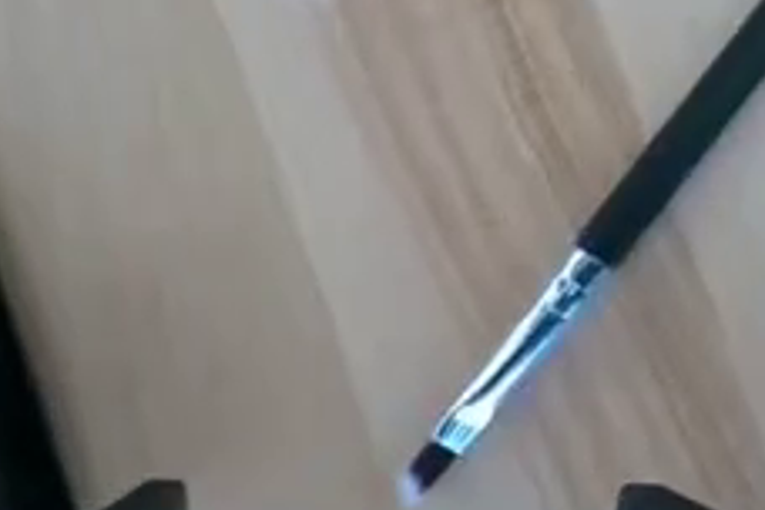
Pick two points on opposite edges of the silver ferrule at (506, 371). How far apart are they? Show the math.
Physical size ≈ 3.1 cm
Edges: (447, 447), (594, 260)
Size in the image = √((594 - 447)² + (447 - 260)²) = 238 px
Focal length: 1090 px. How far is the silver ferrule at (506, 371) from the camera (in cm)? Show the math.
Depth = focal length · physical size / size in the image = 1090 · 3.1 / 238 = 14.2 cm
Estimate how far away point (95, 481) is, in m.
0.165
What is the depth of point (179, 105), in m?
0.157
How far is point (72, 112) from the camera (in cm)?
16.4
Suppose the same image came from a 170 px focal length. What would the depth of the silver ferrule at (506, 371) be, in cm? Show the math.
Depth = focal length · physical size / size in the image = 170 · 3.1 / 238 = 2.2 cm
